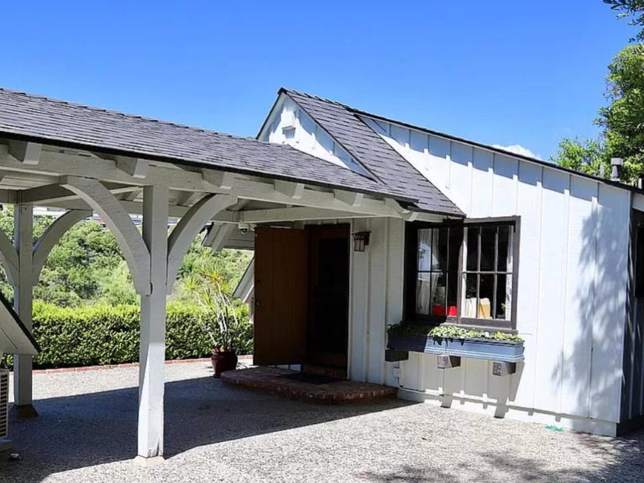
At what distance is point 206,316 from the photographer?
37.2ft

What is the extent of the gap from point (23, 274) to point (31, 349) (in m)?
1.88

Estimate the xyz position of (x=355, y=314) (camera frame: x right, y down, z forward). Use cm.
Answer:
(46, 98, 837)

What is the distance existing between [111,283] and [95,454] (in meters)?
12.9

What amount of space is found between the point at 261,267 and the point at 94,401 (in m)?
2.75

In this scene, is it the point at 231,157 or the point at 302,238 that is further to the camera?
the point at 302,238

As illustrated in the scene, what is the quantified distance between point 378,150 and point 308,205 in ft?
7.25

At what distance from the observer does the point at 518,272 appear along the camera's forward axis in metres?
6.95

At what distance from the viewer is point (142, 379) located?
5127mm

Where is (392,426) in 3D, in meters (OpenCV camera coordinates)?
(0.74, 1.95, 6.59)

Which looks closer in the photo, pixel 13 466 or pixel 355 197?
pixel 13 466

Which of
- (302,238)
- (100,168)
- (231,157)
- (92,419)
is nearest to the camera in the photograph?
(100,168)

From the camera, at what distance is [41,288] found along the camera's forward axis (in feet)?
56.2

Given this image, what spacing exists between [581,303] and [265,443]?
351cm

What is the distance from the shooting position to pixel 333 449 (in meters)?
5.69

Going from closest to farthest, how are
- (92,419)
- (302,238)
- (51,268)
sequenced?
(92,419), (302,238), (51,268)

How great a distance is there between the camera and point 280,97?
9265 millimetres

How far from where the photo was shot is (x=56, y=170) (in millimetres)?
4515

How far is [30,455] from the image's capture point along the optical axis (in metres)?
5.31

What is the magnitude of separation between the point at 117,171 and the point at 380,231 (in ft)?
13.4

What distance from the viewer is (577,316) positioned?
6494 millimetres

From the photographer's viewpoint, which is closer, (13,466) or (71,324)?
(13,466)

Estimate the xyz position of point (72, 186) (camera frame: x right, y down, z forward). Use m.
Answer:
(-1.83, -0.40, 4.63)
